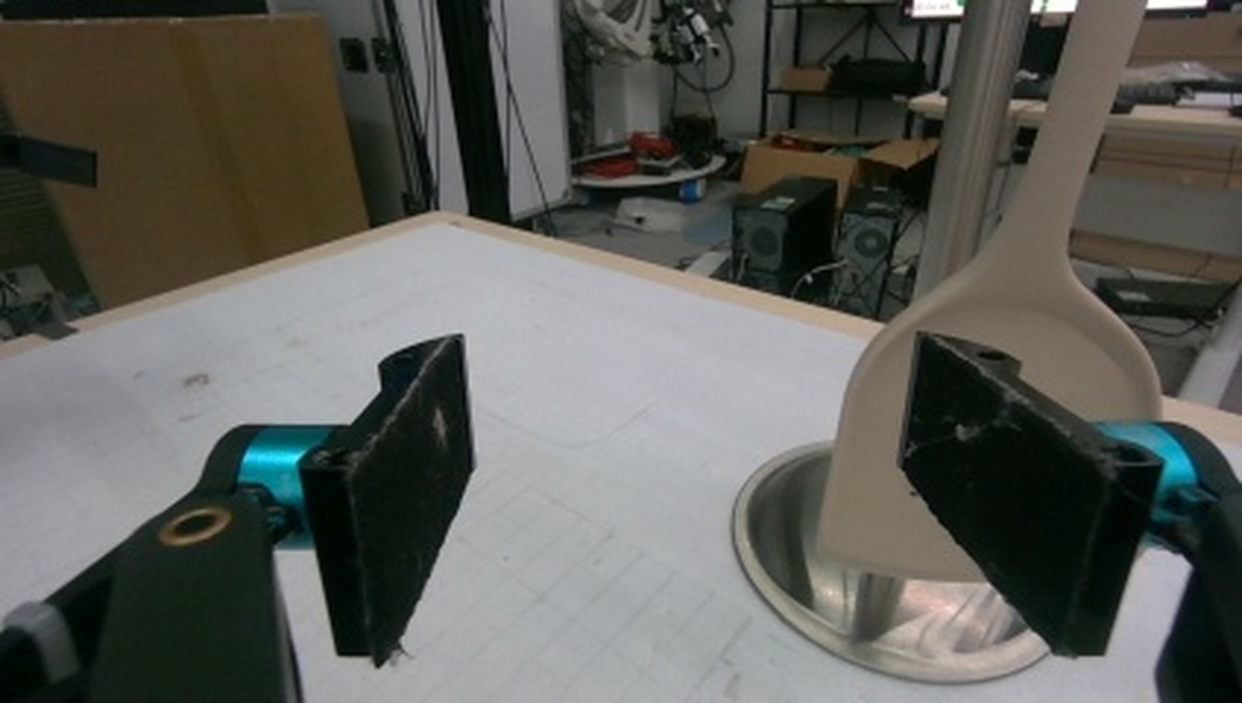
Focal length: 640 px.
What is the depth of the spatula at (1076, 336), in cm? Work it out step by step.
Physical size ≈ 6.3 cm
Edge pixels: (964, 268), (1159, 388)
Size in pixels = √((1159 - 964)² + (388 - 268)²) = 229 px
Distance = focal length × physical size / size in pixels = 640 × 6.3 / 229 = 17.6 cm
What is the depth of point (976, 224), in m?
0.217
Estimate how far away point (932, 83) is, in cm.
286.9
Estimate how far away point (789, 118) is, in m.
3.358
